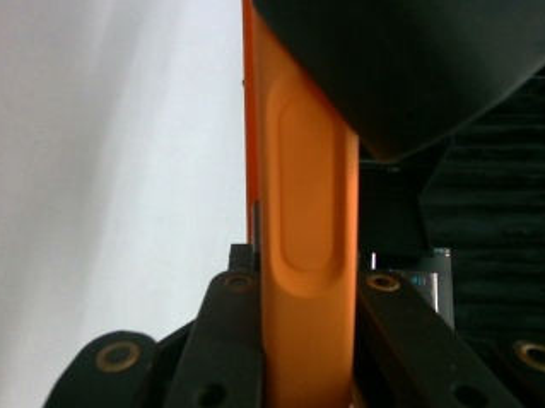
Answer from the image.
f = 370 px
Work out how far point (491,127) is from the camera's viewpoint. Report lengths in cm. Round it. 283 cm from the camera.
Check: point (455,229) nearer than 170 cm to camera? No
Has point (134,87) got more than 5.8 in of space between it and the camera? Yes
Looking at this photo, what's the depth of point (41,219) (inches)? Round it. It's about 6 in away.
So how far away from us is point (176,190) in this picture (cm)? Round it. 25 cm.
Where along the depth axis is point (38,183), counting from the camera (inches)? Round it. 5 in from the camera.
